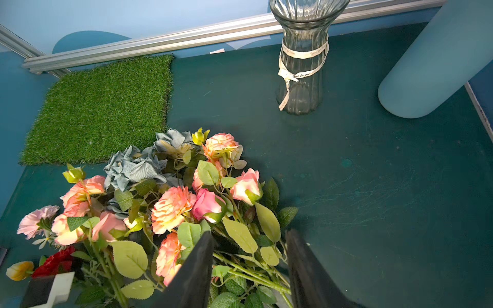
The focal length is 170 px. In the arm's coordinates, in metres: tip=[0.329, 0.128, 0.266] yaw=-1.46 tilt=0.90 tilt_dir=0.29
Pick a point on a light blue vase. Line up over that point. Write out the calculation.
Light blue vase: at (432, 69)
Going straight down, the gripper lands at: (277, 234)
Gap right in the image ≈ 0.235 m
Gap up in the image ≈ 0.201 m
Image right, in the arm's axes = (cos(yaw), sin(yaw)) = (cos(-1.46), sin(-1.46)) = (0.111, -0.994)
Image up, in the arm's axes = (-sin(yaw), cos(yaw)) = (0.994, 0.111)
Move = gap right × image right + gap up × image up = 0.235 × (0.111, -0.994) + 0.201 × (0.994, 0.111) = (0.226, -0.211) m
Goal = tip + move = (0.329, 0.128) + (0.226, -0.211) = (0.555, -0.083) m
Length of the move = √(0.226² + (-0.211)²) = 0.309 m
Lined up already (within 0.02 m)? 0.309 ≥ 0.02, so no
